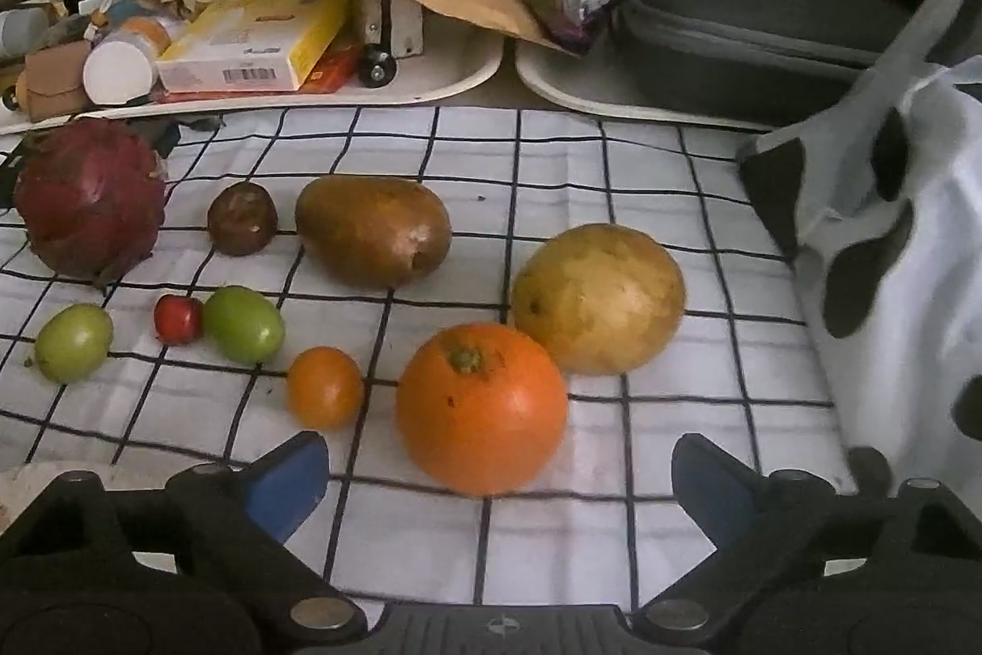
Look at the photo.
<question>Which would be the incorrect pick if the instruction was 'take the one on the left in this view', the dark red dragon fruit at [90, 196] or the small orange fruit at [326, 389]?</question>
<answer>the small orange fruit</answer>
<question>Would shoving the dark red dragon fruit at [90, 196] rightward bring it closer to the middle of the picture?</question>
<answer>yes</answer>
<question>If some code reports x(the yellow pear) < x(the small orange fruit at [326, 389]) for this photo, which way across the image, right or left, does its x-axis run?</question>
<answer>left</answer>
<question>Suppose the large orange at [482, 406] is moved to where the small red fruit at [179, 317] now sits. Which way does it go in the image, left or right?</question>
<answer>left</answer>
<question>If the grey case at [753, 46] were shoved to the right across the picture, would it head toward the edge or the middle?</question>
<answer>the edge</answer>
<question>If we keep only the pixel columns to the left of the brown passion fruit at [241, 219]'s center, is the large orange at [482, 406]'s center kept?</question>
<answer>no</answer>
